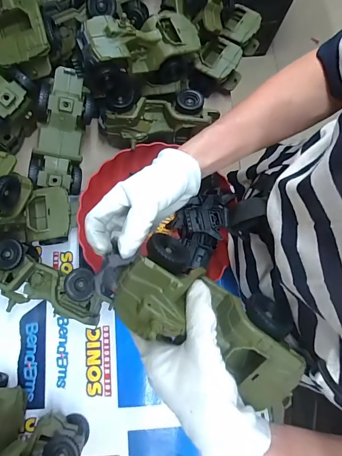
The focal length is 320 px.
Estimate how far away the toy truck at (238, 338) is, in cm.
30.0
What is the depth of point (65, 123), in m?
0.467
